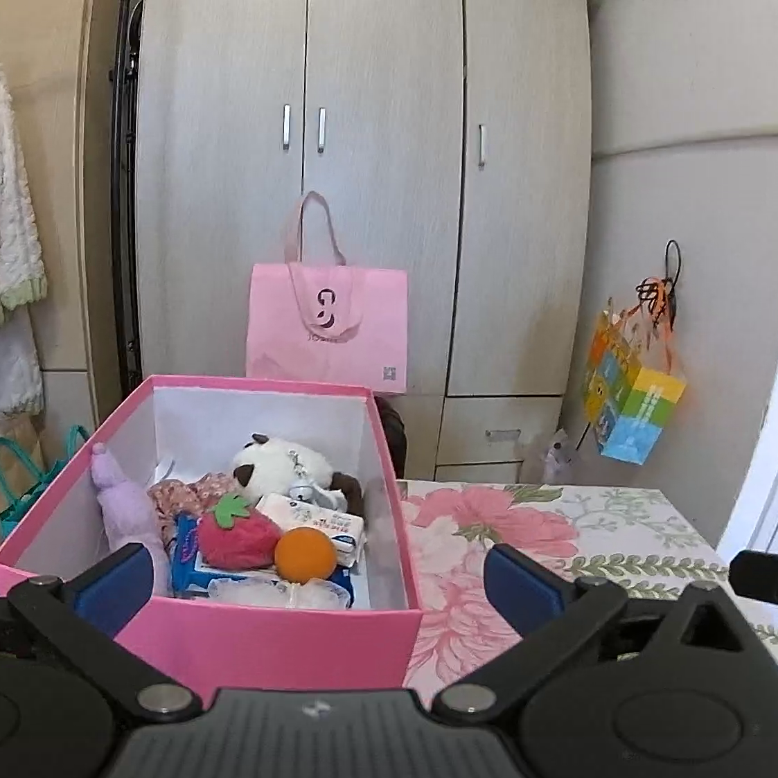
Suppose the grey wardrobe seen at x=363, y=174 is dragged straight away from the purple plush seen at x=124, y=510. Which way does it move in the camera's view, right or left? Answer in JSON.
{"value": "right"}
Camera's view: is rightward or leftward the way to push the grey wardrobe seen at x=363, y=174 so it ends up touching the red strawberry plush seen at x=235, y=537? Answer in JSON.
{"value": "leftward"}
